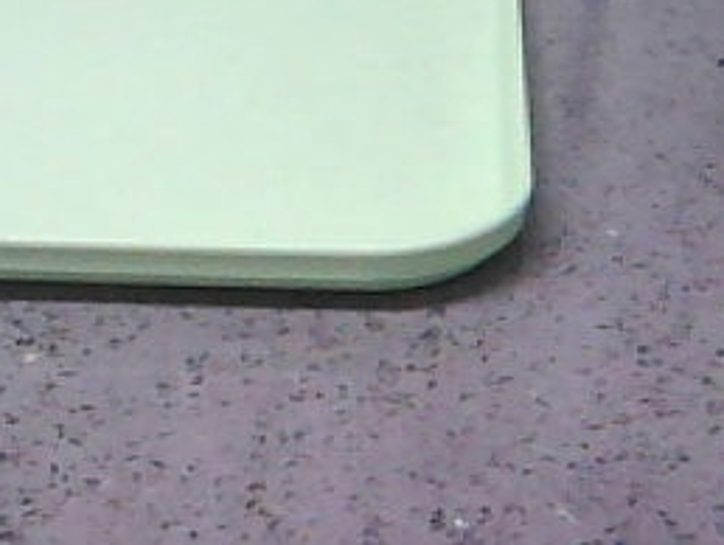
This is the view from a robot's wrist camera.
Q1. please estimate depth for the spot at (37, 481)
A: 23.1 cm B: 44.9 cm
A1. A

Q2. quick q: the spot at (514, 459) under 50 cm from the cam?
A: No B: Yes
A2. B

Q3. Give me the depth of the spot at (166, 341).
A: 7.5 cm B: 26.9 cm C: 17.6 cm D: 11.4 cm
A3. B

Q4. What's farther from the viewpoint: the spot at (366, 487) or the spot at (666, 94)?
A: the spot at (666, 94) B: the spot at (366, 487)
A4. A

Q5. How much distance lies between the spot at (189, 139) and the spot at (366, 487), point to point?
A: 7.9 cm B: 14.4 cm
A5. B

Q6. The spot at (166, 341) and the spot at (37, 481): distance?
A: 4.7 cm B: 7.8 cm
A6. A

